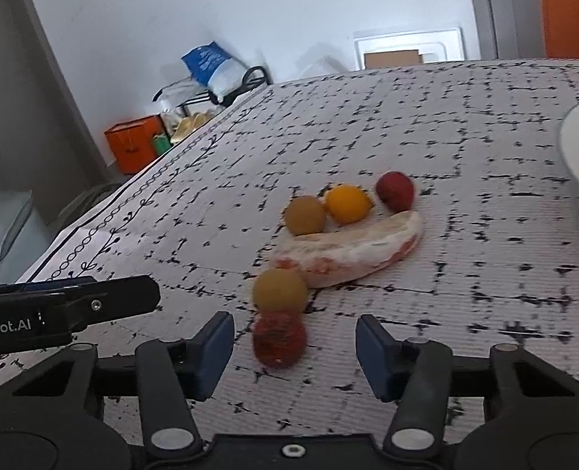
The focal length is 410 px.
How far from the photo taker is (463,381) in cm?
8.2

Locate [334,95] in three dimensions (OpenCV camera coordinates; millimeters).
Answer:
(52, -161, 450)

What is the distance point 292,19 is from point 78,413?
189.3 centimetres

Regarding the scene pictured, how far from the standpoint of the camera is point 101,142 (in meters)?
2.53

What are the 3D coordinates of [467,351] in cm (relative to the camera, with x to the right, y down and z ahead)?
(7.3, 4.9, 15.4)

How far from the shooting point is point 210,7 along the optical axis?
1.77 meters

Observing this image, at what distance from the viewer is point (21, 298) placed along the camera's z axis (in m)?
0.13

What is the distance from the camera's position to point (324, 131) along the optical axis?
36.6cm

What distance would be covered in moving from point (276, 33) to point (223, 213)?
171.2cm

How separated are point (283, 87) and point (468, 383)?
1.692 feet

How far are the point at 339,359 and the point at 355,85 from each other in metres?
0.37

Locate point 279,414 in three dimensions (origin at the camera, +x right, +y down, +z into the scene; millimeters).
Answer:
(-4, 74, 157)

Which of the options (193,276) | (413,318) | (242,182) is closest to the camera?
(413,318)

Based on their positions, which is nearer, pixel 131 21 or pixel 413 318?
pixel 413 318

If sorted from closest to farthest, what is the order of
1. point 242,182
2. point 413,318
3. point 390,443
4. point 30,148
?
1. point 390,443
2. point 413,318
3. point 242,182
4. point 30,148

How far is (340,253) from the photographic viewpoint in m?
0.20

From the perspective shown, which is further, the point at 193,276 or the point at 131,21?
the point at 131,21

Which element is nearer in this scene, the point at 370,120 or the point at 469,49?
the point at 370,120

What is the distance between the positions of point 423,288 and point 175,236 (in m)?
0.18

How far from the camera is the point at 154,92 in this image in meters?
2.24

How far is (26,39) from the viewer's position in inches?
77.13

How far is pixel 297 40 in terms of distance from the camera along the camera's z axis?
68.01 inches

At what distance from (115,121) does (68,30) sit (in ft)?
2.38
